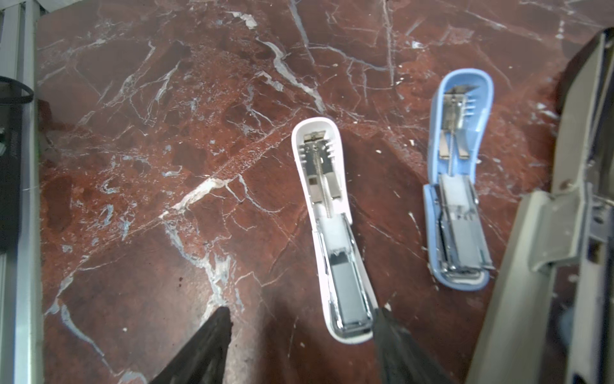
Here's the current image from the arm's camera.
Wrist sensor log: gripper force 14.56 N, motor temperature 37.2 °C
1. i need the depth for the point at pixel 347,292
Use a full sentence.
The camera sees the point at pixel 347,292 at a depth of 10.9 cm.
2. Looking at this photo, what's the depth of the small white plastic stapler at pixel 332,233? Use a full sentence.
The distance from the camera to the small white plastic stapler at pixel 332,233 is 12.2 cm.
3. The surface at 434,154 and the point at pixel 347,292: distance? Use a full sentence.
The Euclidean distance from the surface at 434,154 to the point at pixel 347,292 measures 9.0 cm.
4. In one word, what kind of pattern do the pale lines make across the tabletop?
Veined
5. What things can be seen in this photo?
A white plastic device and a blue one, both with metal parts, lie on a reddish-brown surface, with parts of a metal frame at the sides and dark gripper tips at the bottom.
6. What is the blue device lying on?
The reddish-brown marbled surface
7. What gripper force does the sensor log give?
The gripper force is 14.56 N.
